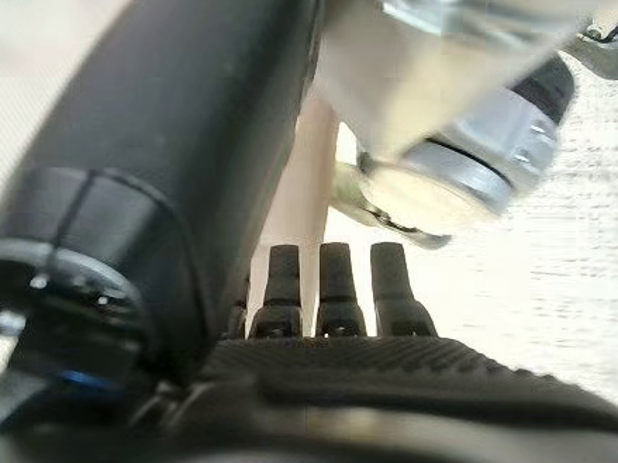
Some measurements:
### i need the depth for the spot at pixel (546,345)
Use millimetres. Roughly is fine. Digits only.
562

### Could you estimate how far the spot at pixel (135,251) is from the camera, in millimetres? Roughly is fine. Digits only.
50

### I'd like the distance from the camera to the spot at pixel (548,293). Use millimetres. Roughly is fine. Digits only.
566

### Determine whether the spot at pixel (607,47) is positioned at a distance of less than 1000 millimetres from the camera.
Yes.

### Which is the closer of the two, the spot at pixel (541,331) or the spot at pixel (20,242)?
spot at pixel (20,242)

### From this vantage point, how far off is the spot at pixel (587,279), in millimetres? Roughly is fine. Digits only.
559

